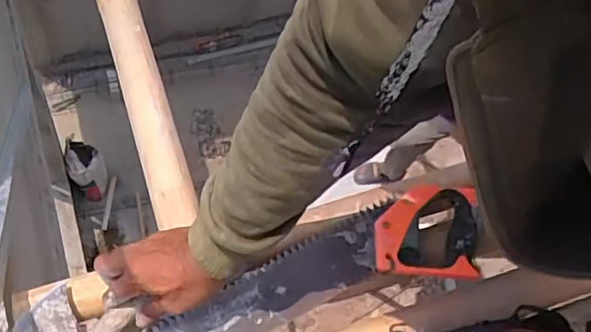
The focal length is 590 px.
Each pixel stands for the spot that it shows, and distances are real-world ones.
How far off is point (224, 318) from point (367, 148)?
29.5 cm

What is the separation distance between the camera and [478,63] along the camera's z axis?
22.4 cm

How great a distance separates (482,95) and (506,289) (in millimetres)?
587

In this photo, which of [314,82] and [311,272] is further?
[311,272]

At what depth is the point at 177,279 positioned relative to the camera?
57.2 cm

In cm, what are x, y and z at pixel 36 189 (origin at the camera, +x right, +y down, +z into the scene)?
(-101.0, 9.2, 215.5)

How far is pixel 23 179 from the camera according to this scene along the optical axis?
2.08 metres

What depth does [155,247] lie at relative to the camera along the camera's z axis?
1.951 ft

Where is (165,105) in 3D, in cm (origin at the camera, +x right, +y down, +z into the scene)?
(-19.2, -8.9, 85.4)

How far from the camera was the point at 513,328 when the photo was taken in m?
0.66

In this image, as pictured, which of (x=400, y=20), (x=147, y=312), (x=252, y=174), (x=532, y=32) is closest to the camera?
(x=532, y=32)

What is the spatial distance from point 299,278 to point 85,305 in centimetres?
25.8

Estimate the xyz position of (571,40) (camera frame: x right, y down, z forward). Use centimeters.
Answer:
(8.5, -3.9, 21.5)

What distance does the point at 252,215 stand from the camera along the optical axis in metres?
0.52

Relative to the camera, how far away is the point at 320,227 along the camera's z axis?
2.478 ft

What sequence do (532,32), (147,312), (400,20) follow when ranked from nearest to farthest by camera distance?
1. (532,32)
2. (400,20)
3. (147,312)

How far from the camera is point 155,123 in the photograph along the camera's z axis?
818 mm

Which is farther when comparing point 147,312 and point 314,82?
point 147,312

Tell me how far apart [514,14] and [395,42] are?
16.1 cm

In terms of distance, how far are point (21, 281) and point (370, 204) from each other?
1.68m

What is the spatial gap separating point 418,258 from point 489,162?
0.51 meters

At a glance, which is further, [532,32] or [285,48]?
[285,48]

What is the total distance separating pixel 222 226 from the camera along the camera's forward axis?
0.53m
